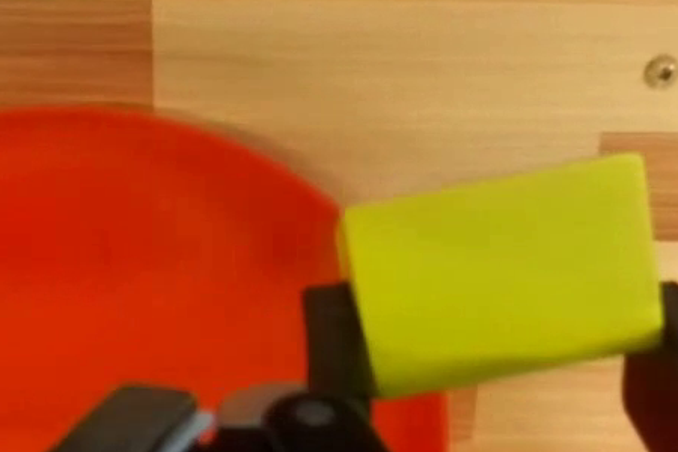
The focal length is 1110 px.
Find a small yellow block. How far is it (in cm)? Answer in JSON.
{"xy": [505, 280], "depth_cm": 14.8}
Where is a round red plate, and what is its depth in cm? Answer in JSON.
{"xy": [50, 253], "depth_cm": 26.1}
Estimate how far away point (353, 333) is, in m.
0.15
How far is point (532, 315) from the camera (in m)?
0.15
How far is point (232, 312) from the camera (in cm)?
26.8
